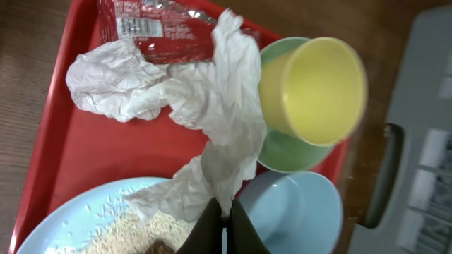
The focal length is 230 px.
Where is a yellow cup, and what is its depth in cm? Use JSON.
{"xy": [313, 85], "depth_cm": 18.3}
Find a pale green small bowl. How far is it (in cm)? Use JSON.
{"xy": [289, 155], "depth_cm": 21.7}
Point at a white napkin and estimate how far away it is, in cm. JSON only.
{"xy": [121, 87], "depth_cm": 16.9}
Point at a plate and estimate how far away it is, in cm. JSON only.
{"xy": [61, 233], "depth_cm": 18.1}
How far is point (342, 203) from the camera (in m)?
0.314
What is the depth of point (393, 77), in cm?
32.0
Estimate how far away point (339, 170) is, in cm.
28.3
